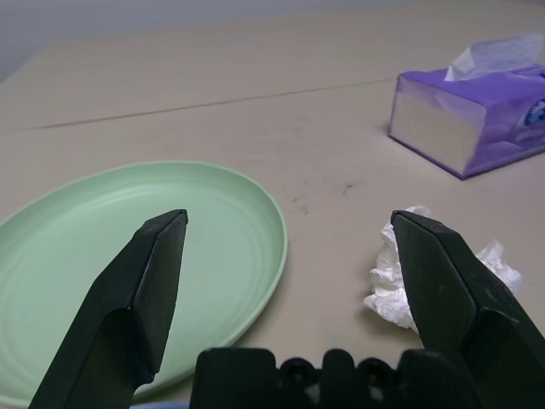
Operator: So how far away from us is the point at (220, 138) in this picture? Use a full sentence.
Robot: As far as I can tell, the point at (220, 138) is 15.2 inches from the camera.
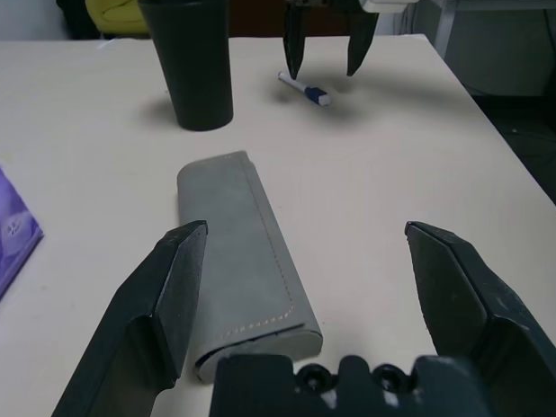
Operator: So how far away from us is the point at (90, 412) in this picture? Use a full sentence.
Robot: As far as I can tell, the point at (90, 412) is 2.3 inches from the camera.
